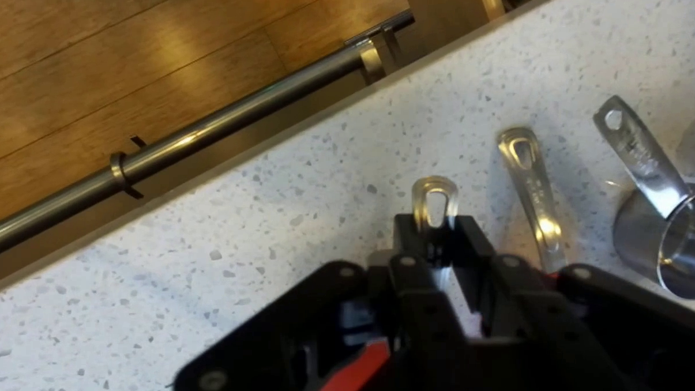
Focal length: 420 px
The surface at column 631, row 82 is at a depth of 22 cm.
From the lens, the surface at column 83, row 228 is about 24 cm away.
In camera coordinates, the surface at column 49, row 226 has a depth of 24 cm.
